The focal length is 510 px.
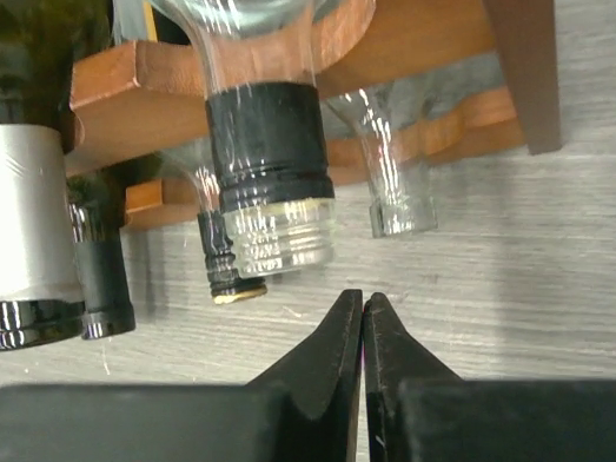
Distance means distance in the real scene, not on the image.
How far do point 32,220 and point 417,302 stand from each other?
0.17 m

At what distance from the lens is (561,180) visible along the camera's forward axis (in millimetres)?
228

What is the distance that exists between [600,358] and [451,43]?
166 millimetres

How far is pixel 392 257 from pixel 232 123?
15.6cm

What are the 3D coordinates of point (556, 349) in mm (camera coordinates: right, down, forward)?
(115, 55, 223)

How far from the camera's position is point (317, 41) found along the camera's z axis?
139 mm

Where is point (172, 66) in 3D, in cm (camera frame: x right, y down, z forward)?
(-3.8, -4.7, 15.3)

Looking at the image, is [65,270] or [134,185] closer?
[65,270]

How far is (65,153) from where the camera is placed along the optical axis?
0.19 m

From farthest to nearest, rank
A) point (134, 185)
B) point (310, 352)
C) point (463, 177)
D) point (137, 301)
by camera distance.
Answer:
point (137, 301), point (134, 185), point (463, 177), point (310, 352)

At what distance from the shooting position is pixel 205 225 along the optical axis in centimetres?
26.8

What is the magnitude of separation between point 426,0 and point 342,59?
1.10 inches

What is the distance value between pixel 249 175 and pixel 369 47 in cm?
4.5

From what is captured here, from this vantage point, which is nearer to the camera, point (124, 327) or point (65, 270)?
point (65, 270)

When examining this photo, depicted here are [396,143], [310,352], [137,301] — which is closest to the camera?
[310,352]

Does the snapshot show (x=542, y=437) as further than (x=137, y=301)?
No

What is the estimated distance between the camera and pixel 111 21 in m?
0.19

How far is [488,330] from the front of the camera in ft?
0.78

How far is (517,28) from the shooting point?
11.9cm

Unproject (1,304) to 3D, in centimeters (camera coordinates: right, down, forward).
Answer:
(-9.2, 2.3, 16.7)

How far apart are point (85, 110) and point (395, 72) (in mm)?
92

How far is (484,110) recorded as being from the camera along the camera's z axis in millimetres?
211

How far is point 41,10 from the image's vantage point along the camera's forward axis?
0.17 m
